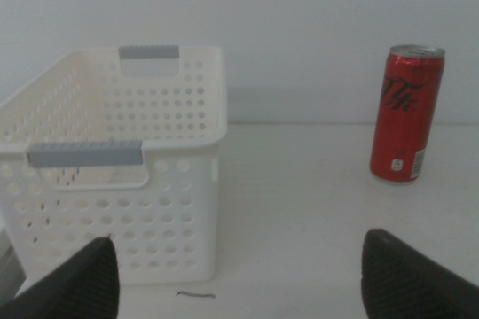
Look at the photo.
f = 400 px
* **fingertip-to-grey handle strip at pixel [113, 153] lateral offset:** left 7.8 centimetres
* **Image vertical correction to aim the fingers at the red can at pixel [415, 61]:** up
* **the red can at pixel [415, 61] horizontal side vs hand:** right
* **axial distance tip to the red can at pixel [415, 61]:** 28.8 centimetres
